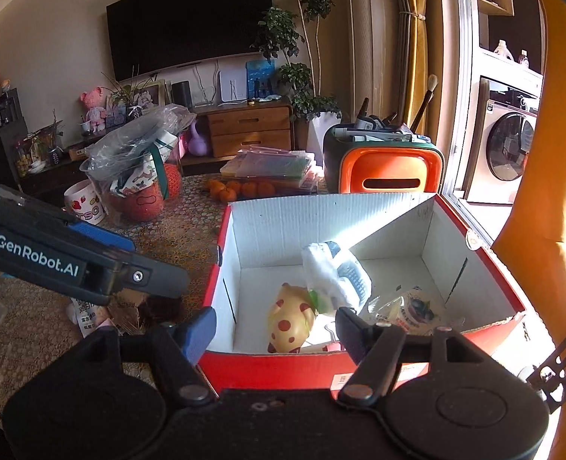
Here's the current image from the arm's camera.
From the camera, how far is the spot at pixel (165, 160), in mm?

536 mm

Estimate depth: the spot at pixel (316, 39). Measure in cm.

147.9 cm

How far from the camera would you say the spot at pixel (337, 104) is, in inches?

67.1 in

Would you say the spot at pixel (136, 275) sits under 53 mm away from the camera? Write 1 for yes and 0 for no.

0

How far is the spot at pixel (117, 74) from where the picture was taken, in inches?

62.5 in

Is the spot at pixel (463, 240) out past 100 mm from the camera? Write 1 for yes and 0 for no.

1

